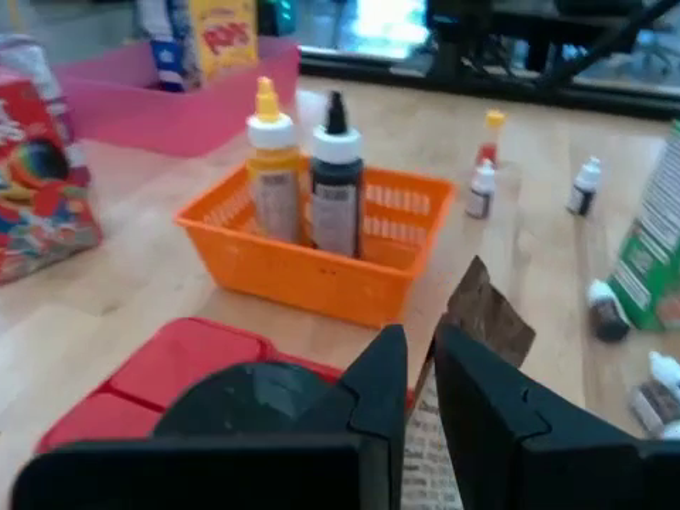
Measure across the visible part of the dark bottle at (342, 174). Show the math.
True size ~ 3.2 cm
Edges: (310, 174), (363, 174)
Apparent size = 363 - 310 = 53 px
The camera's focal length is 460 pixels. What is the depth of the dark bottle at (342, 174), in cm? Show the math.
Distance from the camera = focal length * true size / apparent size = 460 * 3.2 / 53 = 27.8 cm
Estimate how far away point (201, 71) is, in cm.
57.7
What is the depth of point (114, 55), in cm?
54.5
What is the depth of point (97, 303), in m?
0.292
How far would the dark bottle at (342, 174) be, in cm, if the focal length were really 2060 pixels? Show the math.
Distance from the camera = focal length * true size / apparent size = 2060 * 3.2 / 53 = 124.4 cm
